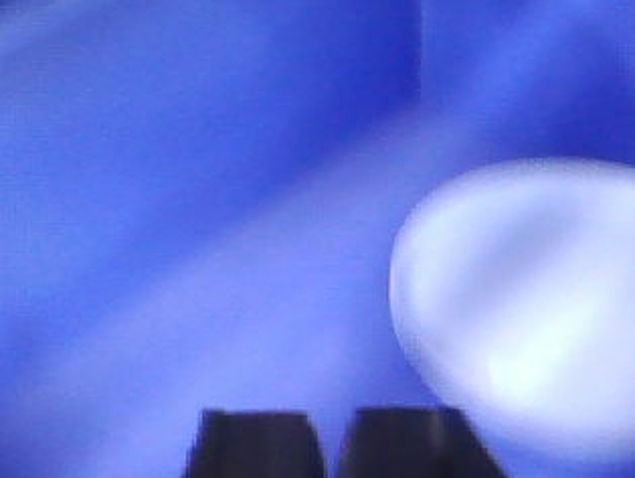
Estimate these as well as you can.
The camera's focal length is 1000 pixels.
point [142, 414] distance from the blue bin @ [43, 260]:
8.2 centimeters.
lens-to-blue bin @ [43, 260] distance:
45.1 centimeters.
camera-to-plate @ [591, 308] distance:
47.7 centimeters.
nearer the camera, point [233, 203] or point [373, 438]:
Point [373, 438].
true distance point [350, 406] to point [373, 438]:
35.9 centimeters.
camera range to point [403, 304]:
48.5 centimeters.
range to point [350, 406]:
46.1 centimeters.
point [403, 304] → the plate @ [591, 308] length:
8.9 centimeters.
